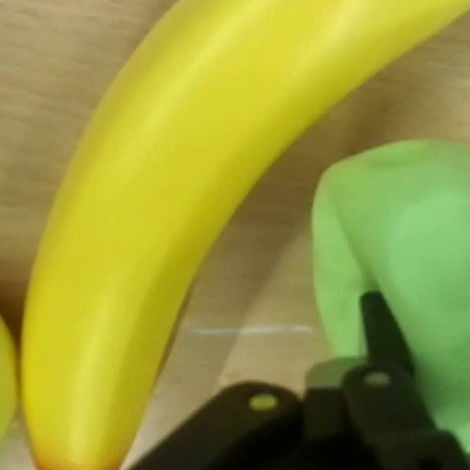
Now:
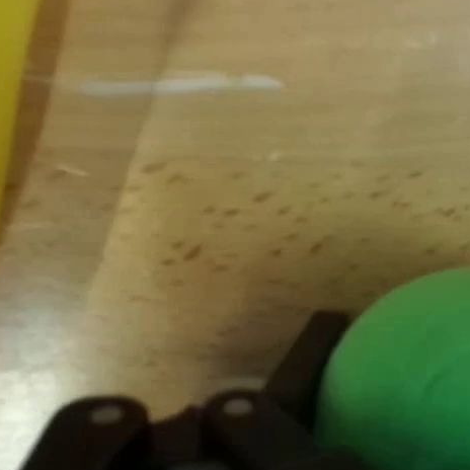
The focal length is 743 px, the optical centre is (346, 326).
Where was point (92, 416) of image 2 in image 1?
on the gripper
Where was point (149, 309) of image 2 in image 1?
out of view
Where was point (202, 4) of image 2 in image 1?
[280, 296]
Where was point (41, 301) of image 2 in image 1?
hidden
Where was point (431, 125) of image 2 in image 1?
hidden
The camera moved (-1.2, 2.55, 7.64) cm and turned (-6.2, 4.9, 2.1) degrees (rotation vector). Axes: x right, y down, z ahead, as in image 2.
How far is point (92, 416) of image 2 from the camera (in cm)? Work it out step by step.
Match in image 1: it moves with the camera, so can't triangulate
Depth by eye ≈ 11.4 cm
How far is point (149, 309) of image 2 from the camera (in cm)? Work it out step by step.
Match in image 1: out of view, so can't triangulate
Depth by eye ≈ 15.4 cm
